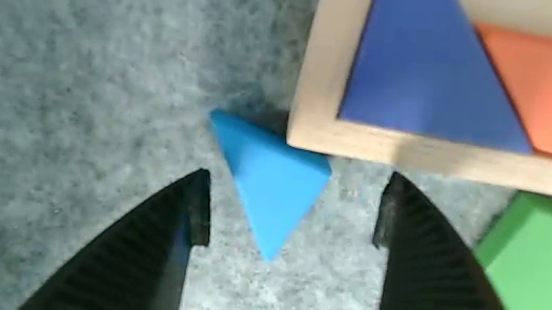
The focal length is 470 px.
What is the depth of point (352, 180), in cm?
13.2
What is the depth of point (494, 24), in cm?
10.9
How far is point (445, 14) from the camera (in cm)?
10.1
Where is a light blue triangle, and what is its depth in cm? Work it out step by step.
Pixel: (281, 179)
Opposite edges: (236, 187), (320, 155)
Size in pixels = √((320 - 236)² + (187 - 155)²) = 90 px
Real size ≈ 2.3 cm
Distance = focal length · real size / size in pixels = 470 · 2.3 / 90 = 12.0 cm
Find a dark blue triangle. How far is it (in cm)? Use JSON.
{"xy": [424, 79], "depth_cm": 10.8}
